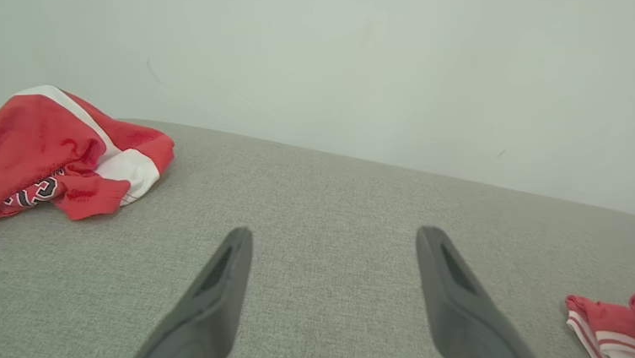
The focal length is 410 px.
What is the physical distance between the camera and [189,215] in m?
0.346

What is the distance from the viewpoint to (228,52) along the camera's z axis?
2.185 feet

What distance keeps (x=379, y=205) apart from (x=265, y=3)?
39.2 centimetres

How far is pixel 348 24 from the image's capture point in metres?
0.640

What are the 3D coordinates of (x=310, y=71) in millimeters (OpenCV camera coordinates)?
(-11, -168, 669)

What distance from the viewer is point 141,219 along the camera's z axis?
0.331m

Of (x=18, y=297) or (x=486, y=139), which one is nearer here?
(x=18, y=297)

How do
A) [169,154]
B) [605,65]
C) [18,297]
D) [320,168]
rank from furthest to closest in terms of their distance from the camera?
[605,65] → [320,168] → [169,154] → [18,297]

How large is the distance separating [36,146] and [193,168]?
5.33 inches

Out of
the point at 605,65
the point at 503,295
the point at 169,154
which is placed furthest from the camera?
the point at 605,65

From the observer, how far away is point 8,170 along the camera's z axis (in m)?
0.319

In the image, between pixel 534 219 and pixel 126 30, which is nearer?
pixel 534 219

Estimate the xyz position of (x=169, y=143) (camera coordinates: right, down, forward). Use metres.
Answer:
(-0.143, -0.033, 0.405)

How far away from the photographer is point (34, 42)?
0.673m

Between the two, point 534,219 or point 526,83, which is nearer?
point 534,219

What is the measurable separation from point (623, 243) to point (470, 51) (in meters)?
0.354

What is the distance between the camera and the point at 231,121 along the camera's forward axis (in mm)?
708

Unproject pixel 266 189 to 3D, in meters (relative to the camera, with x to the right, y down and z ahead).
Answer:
(-0.051, 0.011, 0.404)

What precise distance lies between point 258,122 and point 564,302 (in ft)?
1.742

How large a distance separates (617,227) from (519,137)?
0.247 m

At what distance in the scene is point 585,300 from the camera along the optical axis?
296 millimetres

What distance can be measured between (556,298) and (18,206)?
1.426 ft

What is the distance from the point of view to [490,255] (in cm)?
35.6
